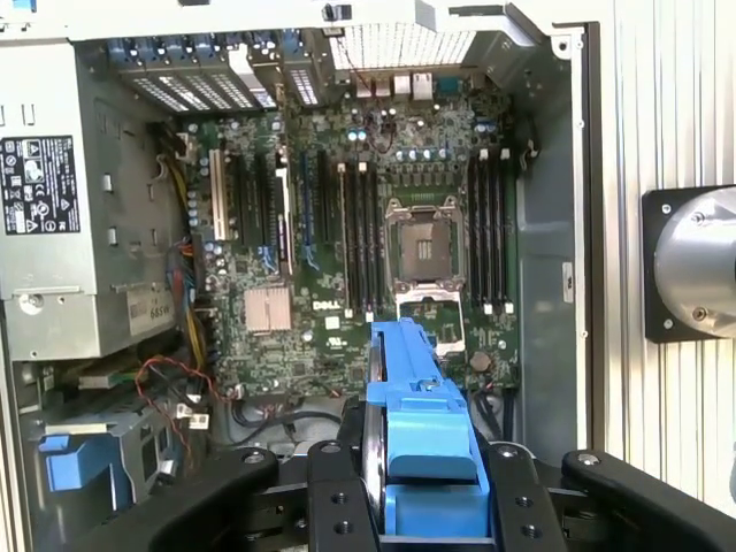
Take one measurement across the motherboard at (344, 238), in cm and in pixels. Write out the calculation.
Real size: about 31.5 cm
Opposite edges: (195, 245), (514, 231)
Size in pixels = sqrt((514 - 195)^2 + (245 - 231)^2) = 319 px
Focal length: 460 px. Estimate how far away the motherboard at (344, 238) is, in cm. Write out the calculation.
Depth = focal length * real size / size in pixels = 460 * 31.5 / 319 = 45.4 cm
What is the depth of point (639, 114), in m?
0.463
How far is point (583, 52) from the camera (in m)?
0.299
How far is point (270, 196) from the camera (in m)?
0.448
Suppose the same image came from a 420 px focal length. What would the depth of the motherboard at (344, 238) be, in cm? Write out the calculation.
Depth = focal length * real size / size in pixels = 420 * 31.5 / 319 = 41.5 cm
